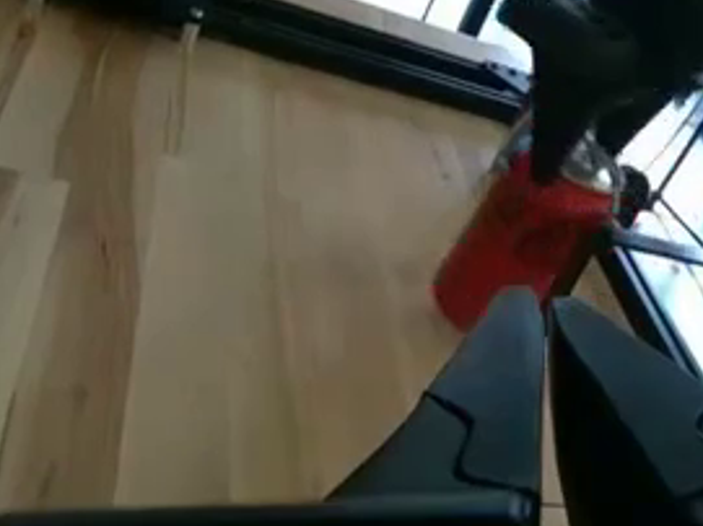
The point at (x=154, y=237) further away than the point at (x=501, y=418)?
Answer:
yes
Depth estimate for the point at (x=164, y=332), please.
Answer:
42.5 centimetres
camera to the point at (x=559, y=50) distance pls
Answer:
33.9 centimetres
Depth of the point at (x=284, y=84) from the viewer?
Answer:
65.9 centimetres
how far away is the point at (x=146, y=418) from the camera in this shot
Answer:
38.4 centimetres
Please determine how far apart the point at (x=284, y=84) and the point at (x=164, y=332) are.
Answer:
29.3 centimetres
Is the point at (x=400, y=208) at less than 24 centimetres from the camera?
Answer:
no
